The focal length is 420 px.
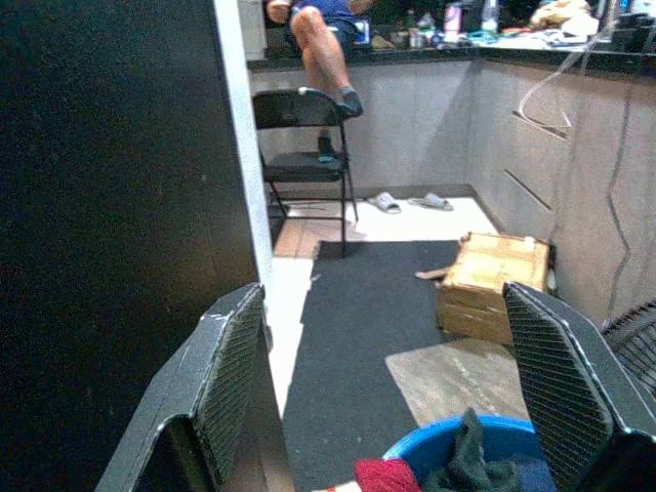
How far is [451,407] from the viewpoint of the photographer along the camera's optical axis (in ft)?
3.589

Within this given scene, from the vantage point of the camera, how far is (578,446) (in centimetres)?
7.5

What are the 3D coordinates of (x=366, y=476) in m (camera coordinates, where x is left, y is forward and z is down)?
(-0.035, 0.425, 0.232)

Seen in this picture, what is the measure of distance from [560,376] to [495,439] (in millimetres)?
468

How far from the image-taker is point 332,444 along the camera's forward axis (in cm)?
101.9

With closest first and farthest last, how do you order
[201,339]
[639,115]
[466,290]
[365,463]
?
1. [201,339]
2. [365,463]
3. [639,115]
4. [466,290]

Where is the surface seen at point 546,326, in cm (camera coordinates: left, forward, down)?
(-4.4, 8.6, 1.6)

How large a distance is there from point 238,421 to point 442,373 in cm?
120.4

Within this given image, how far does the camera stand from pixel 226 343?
83 mm

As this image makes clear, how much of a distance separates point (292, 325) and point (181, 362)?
1376 mm

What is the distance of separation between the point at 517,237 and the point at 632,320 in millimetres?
938

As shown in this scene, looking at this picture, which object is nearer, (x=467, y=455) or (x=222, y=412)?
(x=222, y=412)

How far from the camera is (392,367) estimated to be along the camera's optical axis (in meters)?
1.234

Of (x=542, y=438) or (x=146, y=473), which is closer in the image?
(x=146, y=473)

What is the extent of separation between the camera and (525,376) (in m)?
0.098

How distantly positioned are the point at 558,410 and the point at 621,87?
4.021 feet

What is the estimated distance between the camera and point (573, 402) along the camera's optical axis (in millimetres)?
77

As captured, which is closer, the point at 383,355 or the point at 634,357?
the point at 634,357

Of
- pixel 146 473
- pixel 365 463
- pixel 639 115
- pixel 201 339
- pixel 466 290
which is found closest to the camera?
pixel 146 473

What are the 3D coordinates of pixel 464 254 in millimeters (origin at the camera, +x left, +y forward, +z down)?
(-438, 1385, 26)

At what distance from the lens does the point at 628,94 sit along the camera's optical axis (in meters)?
0.991

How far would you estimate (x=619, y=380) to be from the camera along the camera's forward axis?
0.234 feet

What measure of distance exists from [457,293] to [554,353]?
1.226m
